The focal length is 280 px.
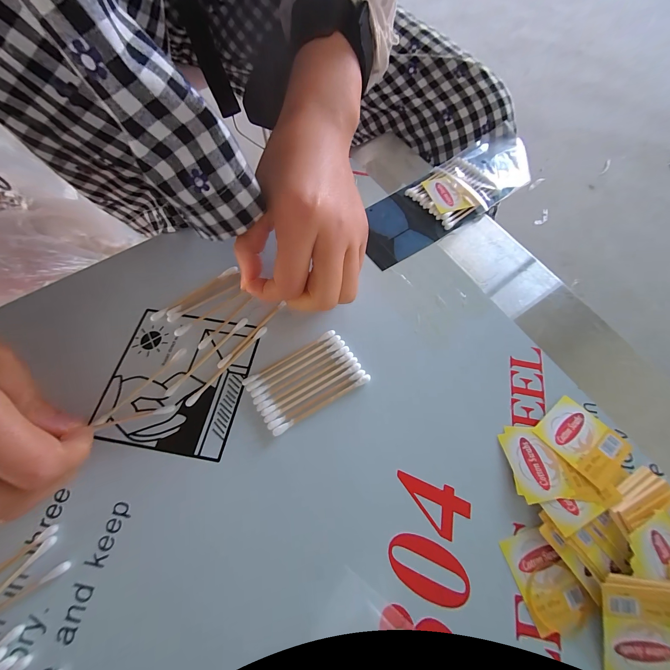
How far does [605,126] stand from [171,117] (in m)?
1.425

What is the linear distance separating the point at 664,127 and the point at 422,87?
1.328m

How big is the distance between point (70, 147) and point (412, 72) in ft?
0.975

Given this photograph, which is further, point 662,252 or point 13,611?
point 662,252

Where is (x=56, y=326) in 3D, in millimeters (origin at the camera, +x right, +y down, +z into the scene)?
(-215, -7, 220)

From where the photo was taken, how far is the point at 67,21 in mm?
96

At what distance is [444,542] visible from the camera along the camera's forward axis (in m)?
0.161

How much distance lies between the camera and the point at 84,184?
0.206 m

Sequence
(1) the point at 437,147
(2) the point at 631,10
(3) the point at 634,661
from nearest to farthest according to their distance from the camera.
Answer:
(3) the point at 634,661 → (1) the point at 437,147 → (2) the point at 631,10

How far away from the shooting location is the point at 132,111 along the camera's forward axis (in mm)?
119

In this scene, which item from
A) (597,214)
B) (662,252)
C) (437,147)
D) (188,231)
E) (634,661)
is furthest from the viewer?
(597,214)

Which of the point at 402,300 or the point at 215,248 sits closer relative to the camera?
the point at 402,300

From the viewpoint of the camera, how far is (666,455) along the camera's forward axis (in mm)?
176

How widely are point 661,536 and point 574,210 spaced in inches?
41.22

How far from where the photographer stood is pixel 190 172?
14.8cm

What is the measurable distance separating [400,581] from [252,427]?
11.8cm

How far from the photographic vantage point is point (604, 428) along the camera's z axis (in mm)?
178

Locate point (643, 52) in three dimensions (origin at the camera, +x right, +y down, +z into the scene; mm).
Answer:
(1263, -1159, 1165)

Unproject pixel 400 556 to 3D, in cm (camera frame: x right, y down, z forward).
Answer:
(3.6, 12.3, 15.8)

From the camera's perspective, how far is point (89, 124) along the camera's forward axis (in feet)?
0.510

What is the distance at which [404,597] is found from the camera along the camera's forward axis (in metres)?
0.150

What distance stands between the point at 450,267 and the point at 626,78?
62.92 inches

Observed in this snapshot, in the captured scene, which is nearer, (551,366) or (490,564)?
(490,564)
